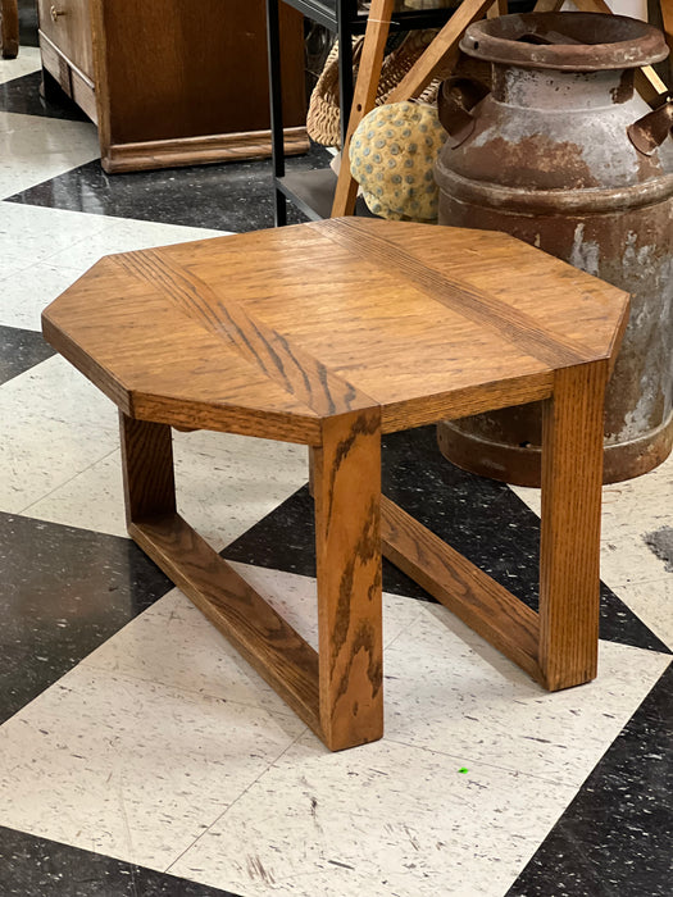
measured depth of the wicker basket at column 387, row 82: 3.07 meters.
measured depth of the milk can lid at column 565, row 41: 2.65 meters.
measured depth of the spotted decorative ball at column 399, row 160: 2.75 meters.
measured depth of the octagonal wooden table at column 336, row 397: 2.04 meters.
